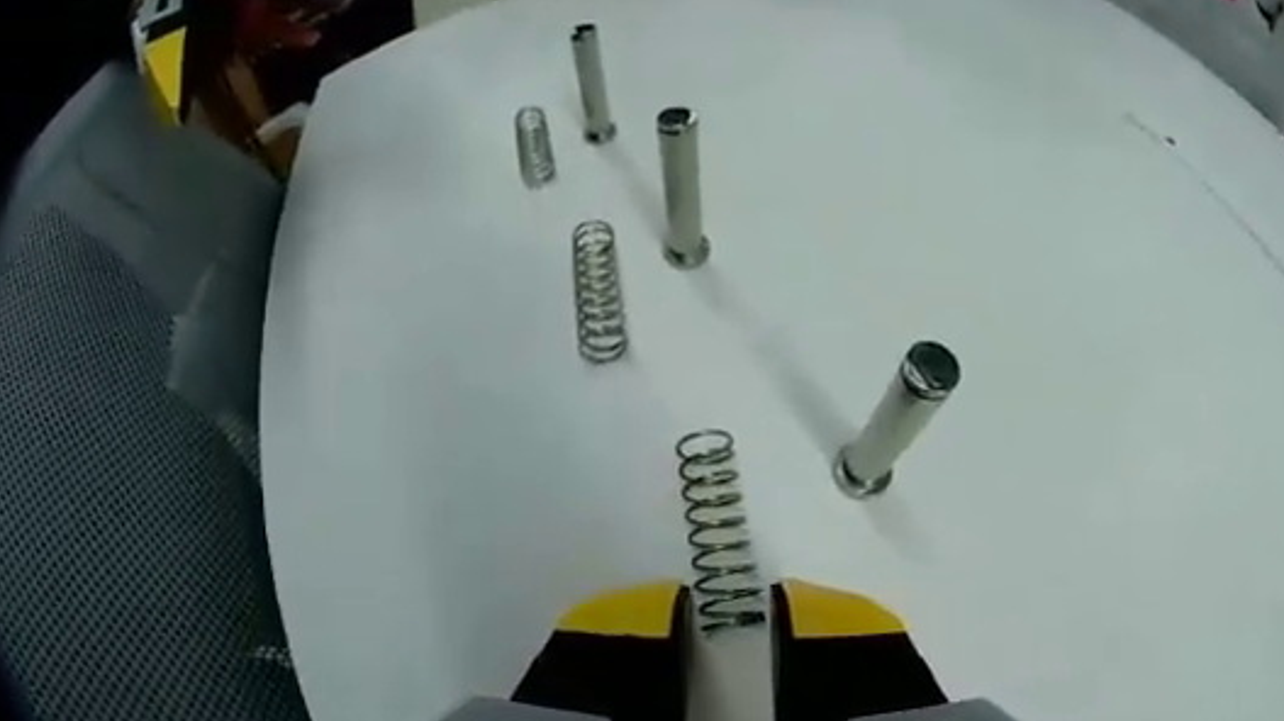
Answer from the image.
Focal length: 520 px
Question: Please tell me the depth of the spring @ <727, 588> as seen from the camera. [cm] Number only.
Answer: 12.1

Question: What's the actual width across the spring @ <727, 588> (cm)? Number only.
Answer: 1.5

